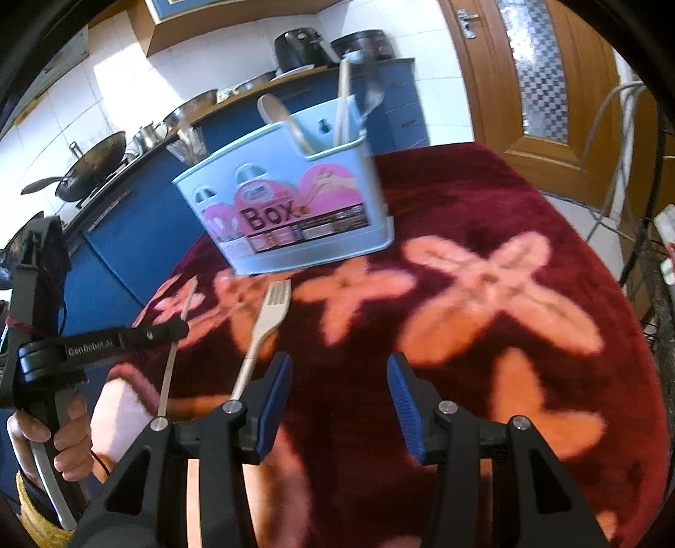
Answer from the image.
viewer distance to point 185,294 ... 12.0in
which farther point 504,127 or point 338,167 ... Point 504,127
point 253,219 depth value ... 9.1in
